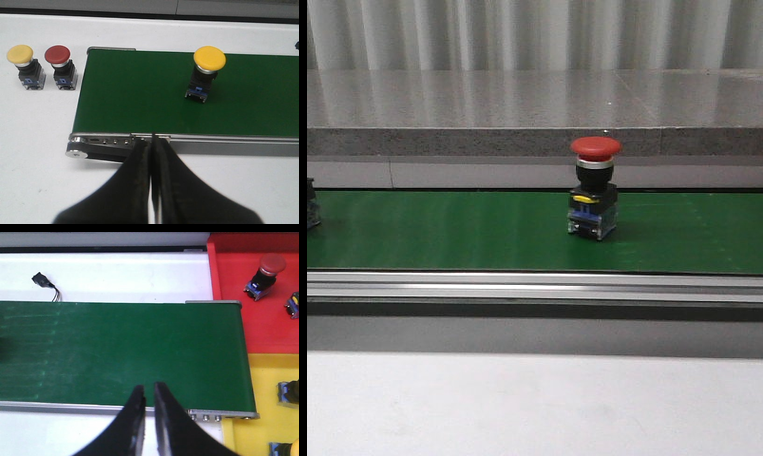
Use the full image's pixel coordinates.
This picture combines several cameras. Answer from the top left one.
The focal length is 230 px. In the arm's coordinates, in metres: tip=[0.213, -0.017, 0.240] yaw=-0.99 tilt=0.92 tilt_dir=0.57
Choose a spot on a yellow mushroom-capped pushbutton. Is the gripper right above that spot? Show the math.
Yellow mushroom-capped pushbutton: pixel (205, 71)
Going straight down, the gripper lands at: (139, 219)
Error right in the picture ≈ 0.073 m
Error up in the picture ≈ 0.154 m
Picture right, in the arm's axes = (cos(yaw), sin(yaw)) = (cos(-0.99), sin(-0.99)) = (0.549, -0.836)
Picture up, in the arm's axes = (-sin(yaw), cos(yaw)) = (0.836, 0.549)
Move = error right · picture right + error up · picture up = 0.073 · (0.549, -0.836) + 0.154 · (0.836, 0.549) = (0.169, 0.024) m
Target = tip + move = (0.213, -0.017) + (0.169, 0.024) = (0.382, 0.007) m
Length of the move = √(0.169² + 0.024²) = 0.171 m
Lined up (within 0.02 m)? 0.171 ≥ 0.02, so no
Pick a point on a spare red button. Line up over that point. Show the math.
Spare red button: pixel (61, 65)
Going straight down, the gripper lands at: (139, 219)
Error right in the picture ≈ -0.132 m
Error up in the picture ≈ 0.207 m
Picture right, in the arm's axes = (cos(yaw), sin(yaw)) = (cos(-0.99), sin(-0.99)) = (0.549, -0.836)
Picture up, in the arm's axes = (-sin(yaw), cos(yaw)) = (0.836, 0.549)
Move = error right · picture right + error up · picture up = -0.132 · (0.549, -0.836) + 0.207 · (0.836, 0.549) = (0.101, 0.224) m
Target = tip + move = (0.213, -0.017) + (0.101, 0.224) = (0.314, 0.207) m
Length of the move = √(0.101² + 0.224²) = 0.246 m
Lined up to begin with (within 0.02 m)? 0.246 ≥ 0.02, so no
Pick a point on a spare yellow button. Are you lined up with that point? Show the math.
Spare yellow button: pixel (25, 65)
Going straight down, the gripper lands at: (139, 219)
Error right in the picture ≈ -0.188 m
Error up in the picture ≈ 0.206 m
Picture right, in the arm's axes = (cos(yaw), sin(yaw)) = (cos(-0.99), sin(-0.99)) = (0.549, -0.836)
Picture up, in the arm's axes = (-sin(yaw), cos(yaw)) = (0.836, 0.549)
Move = error right · picture right + error up · picture up = -0.188 · (0.549, -0.836) + 0.206 · (0.836, 0.549) = (0.069, 0.270) m
Target = tip + move = (0.213, -0.017) + (0.069, 0.270) = (0.282, 0.253) m
Length of the move = √(0.069² + 0.270²) = 0.279 m
Lined up (within 0.02 m)? 0.279 ≥ 0.02, so no
